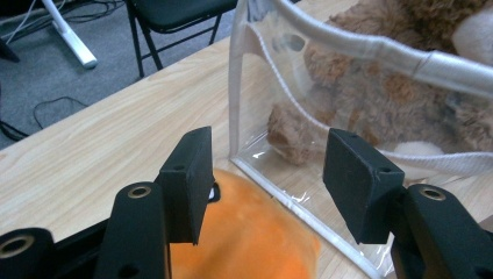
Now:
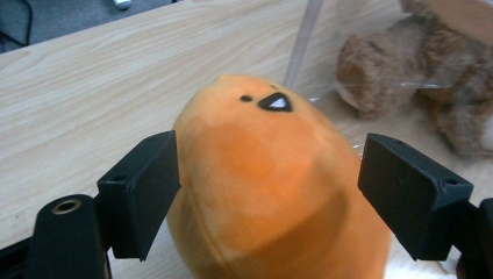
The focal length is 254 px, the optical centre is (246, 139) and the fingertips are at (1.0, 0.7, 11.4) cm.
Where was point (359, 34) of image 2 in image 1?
[280, 104]
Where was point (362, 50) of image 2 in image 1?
[283, 119]
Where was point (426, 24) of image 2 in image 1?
[329, 90]
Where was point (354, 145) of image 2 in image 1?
[291, 197]
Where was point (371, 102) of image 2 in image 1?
[300, 157]
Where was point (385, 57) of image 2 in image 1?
[301, 122]
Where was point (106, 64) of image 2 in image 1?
[78, 153]
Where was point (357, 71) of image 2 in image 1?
[281, 137]
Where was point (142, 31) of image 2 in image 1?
[105, 117]
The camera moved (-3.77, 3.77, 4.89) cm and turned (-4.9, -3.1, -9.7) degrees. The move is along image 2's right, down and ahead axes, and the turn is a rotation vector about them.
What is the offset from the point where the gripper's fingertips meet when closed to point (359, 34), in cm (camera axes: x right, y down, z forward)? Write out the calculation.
Same point in image 1: (280, 104)
Lens distortion: small
With the camera's turn undone = (280, 104) rotated by (4.9, 3.1, 9.7) degrees = (302, 89)
Parallax in x = 302 − 359 = -57 px
Pixels from centre = 302 − 246 = 56 px
Depth = (focal length × move right − pixels from centre × move ahead) / parallax = (254 × (-3.77) − 56 × 4.89) / (-57) = (-957.58 − 273.84) / (-57) = -1231.42 / (-57) = 21.6 cm
Right of the camera ≈ 9.8 cm
Down from the camera ≈ -9.1 cm
From the fingertips = (right, down, depth) − fingertips = (9.8, -9.1, 21.6) − (1.0, 0.7, 11.4) = (8.8, -9.8, 10.2) cm
Between the fingers? no
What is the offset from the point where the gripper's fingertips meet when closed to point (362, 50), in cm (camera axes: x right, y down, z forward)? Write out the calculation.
Same point in image 1: (283, 119)
Lens distortion: small
With the camera's turn undone = (283, 119) rotated by (4.9, 3.1, 9.7) degrees = (302, 105)
Parallax in x = 302 − 362 = -60 px
Pixels from centre = 302 − 246 = 56 px
Depth = (focal length × move right − pixels from centre × move ahead) / parallax = (254 × (-3.77) − 56 × 4.89) / (-60) = (-957.58 − 273.84) / (-60) = -1231.42 / (-60) = 20.5 cm
Right of the camera = (x − centre x) × depth / focal length = (362 − 246) × 20.5 / 254 = 9.4 cm
Down from the camera = (y − centre y) × depth / focal length = (50 − 139) × 20.5 / 254 = -7.2 cm
From the fingertips = (right, down, depth) − fingertips = (9.4, -7.2, 20.5) − (1.0, 0.7, 11.4) = (8.4, -7.9, 9.1) cm
Between the fingers? no
